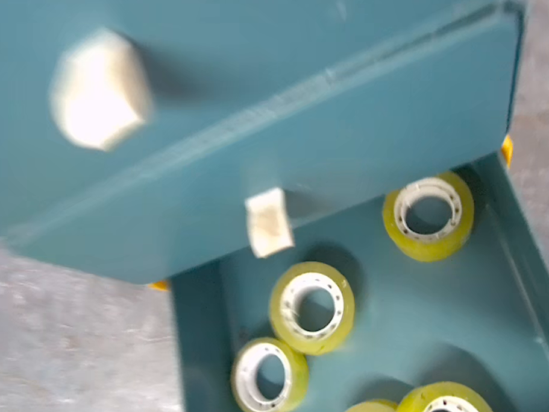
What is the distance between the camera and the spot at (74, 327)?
0.341 metres, roughly.

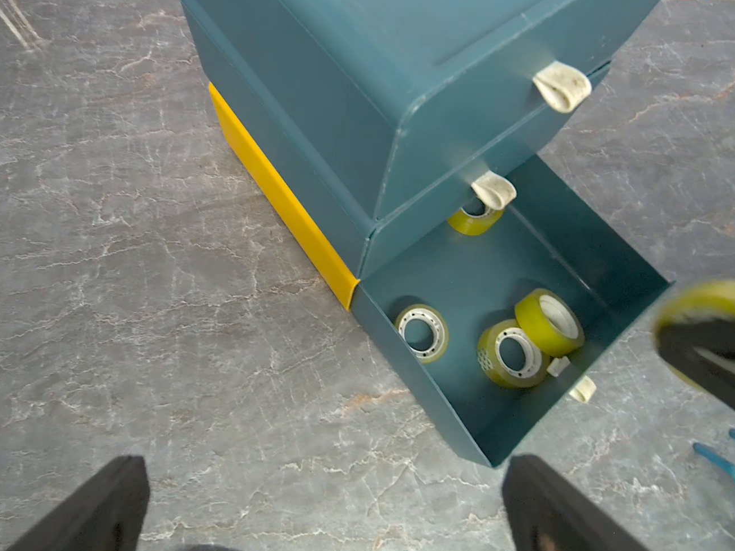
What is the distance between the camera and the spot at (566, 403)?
0.324 metres, roughly.

